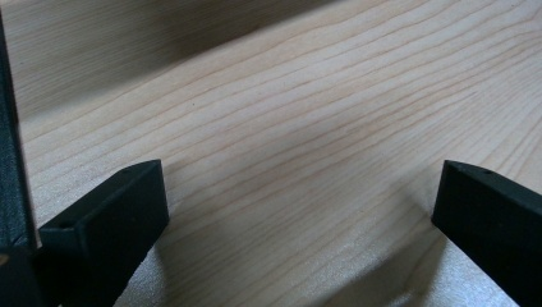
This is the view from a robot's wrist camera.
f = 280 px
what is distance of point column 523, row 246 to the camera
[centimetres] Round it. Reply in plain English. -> Seen from the camera, point column 523, row 246 lies at a depth of 6cm.
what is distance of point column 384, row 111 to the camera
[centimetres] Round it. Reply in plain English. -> Seen from the camera, point column 384, row 111 lies at a depth of 14cm.
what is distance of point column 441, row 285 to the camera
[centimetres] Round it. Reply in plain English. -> Seen from the camera, point column 441, row 285 lies at a depth of 11cm.
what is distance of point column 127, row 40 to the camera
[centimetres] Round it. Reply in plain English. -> Seen from the camera, point column 127, row 40 lies at a depth of 15cm.
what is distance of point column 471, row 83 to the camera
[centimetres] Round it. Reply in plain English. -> Seen from the camera, point column 471, row 83 lies at a depth of 14cm.
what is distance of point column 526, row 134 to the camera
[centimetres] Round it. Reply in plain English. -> Seen from the camera, point column 526, row 134 lies at a depth of 13cm.
